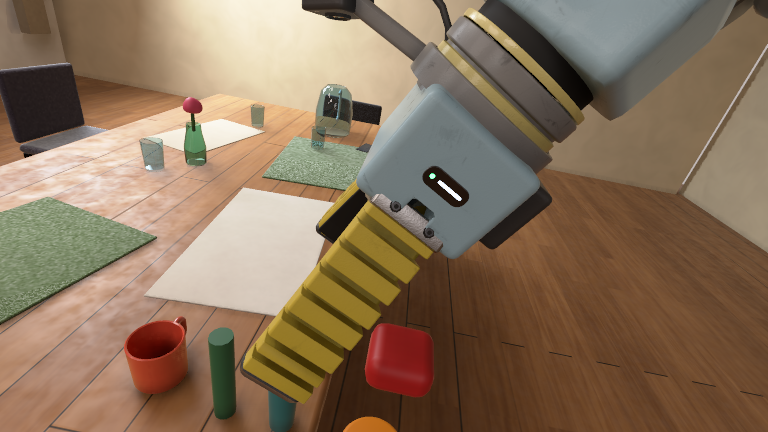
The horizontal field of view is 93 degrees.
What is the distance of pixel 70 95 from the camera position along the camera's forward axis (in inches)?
87.56

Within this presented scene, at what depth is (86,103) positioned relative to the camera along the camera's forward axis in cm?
413.1

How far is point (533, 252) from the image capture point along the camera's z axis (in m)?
2.895

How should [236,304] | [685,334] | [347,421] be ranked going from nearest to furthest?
[236,304] < [347,421] < [685,334]

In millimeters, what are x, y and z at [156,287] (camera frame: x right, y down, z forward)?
(-528, 166, 849)

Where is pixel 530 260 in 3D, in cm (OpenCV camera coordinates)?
(111.2, 33.8, 278.0)

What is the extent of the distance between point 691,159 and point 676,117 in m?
0.638

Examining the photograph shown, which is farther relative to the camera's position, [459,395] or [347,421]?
[459,395]

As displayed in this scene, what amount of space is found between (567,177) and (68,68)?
501.1cm

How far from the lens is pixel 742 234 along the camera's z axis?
4003mm

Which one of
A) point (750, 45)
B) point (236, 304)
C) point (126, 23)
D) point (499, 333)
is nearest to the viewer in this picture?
point (236, 304)

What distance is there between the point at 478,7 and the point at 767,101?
3.335 meters

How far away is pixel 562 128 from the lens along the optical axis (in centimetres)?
13.1

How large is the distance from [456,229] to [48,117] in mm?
2848

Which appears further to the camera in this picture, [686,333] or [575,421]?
[686,333]

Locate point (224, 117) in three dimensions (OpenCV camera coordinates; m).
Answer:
(-0.889, -0.549, 2.039)

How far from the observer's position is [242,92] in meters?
4.916

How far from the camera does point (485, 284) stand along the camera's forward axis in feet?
7.918

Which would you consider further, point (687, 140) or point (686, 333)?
point (687, 140)

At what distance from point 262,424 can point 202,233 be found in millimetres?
620

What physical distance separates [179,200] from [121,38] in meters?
5.022

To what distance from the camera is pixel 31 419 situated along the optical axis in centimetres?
57.2

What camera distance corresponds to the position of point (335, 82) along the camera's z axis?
15.516ft
